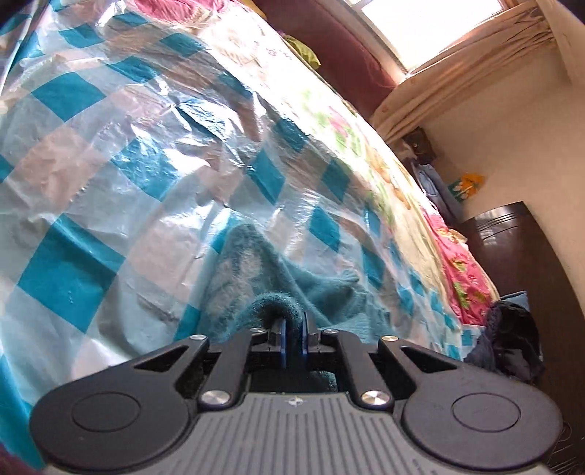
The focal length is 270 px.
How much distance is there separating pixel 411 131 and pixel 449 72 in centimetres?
59.0

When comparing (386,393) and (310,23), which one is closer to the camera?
(386,393)

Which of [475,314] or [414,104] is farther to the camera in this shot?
[414,104]

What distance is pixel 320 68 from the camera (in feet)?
5.04

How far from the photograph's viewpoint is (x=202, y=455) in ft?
0.13

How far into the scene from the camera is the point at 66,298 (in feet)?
0.37

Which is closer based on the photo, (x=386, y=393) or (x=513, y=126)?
(x=386, y=393)

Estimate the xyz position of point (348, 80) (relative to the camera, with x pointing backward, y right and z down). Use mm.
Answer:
(-1592, 369, -1203)

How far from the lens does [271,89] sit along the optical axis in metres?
0.46

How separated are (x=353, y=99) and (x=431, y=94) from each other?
1.928 ft

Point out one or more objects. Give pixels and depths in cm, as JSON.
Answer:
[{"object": "floral bedspread", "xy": [461, 263], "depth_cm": 92.9}, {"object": "dark wooden cabinet", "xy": [519, 256], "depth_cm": 107.0}, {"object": "small fuzzy teal garment", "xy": [263, 270], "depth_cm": 20.1}, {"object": "blue-and-white checked plastic sheet", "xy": [110, 154], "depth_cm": 16.2}]

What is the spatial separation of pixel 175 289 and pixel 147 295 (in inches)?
0.88

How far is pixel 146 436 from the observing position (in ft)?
0.14

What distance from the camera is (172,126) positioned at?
22.5cm

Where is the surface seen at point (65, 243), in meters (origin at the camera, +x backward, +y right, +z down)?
(-0.121, -0.139, -0.006)

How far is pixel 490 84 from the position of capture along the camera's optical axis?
1.42 meters

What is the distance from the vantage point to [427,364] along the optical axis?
3.05 inches

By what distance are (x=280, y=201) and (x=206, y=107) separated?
0.15 m
